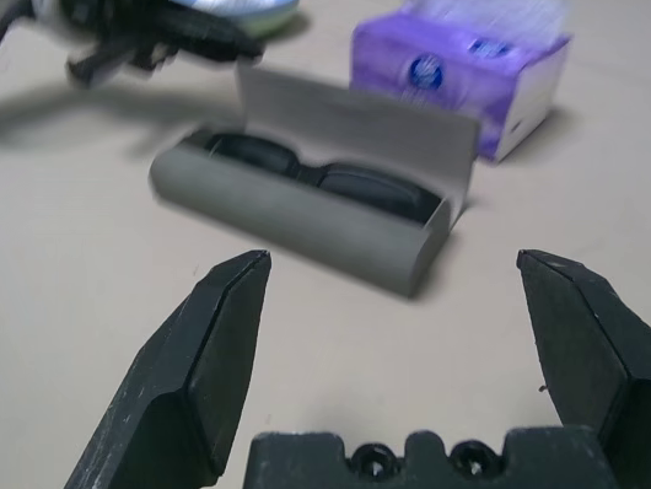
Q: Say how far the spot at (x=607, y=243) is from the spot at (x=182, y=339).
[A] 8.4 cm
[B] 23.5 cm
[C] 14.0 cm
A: B
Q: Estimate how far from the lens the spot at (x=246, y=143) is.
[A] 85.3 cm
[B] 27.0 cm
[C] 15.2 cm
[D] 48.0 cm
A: B
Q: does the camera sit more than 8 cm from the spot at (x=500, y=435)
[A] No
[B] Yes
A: B
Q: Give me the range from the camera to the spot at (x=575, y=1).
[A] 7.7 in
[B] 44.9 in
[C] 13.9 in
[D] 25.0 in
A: D
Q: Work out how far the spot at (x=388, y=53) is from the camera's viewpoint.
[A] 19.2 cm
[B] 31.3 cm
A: B
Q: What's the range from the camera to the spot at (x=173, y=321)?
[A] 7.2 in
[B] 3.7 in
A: B
